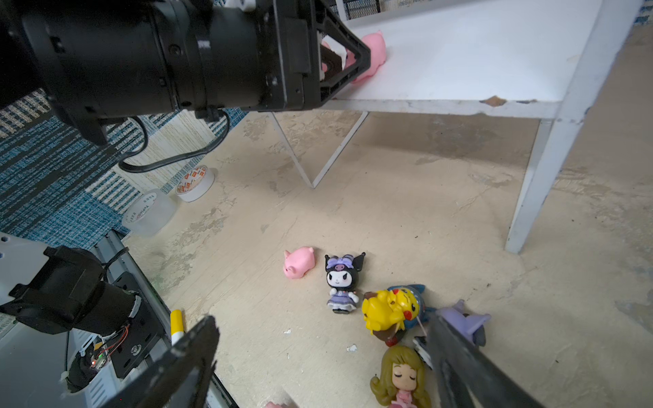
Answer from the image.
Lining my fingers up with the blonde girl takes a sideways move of 6 cm right.
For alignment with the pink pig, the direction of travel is left.
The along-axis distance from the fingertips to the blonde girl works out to 4 cm.
